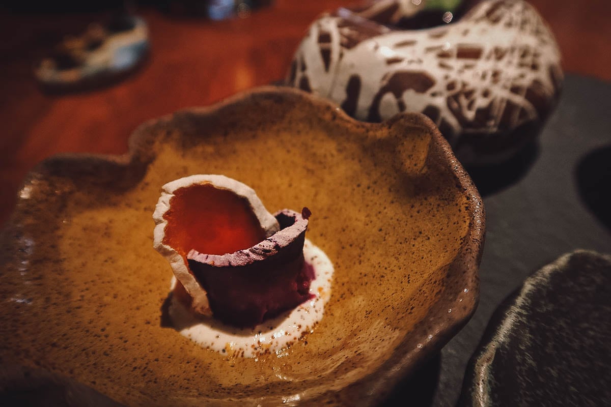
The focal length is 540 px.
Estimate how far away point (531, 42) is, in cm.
23.1
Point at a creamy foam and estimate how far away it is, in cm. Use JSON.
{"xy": [269, 328], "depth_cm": 16.6}
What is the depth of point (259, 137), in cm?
20.8
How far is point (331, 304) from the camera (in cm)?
17.2
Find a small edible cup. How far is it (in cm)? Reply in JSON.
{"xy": [231, 250], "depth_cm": 17.1}
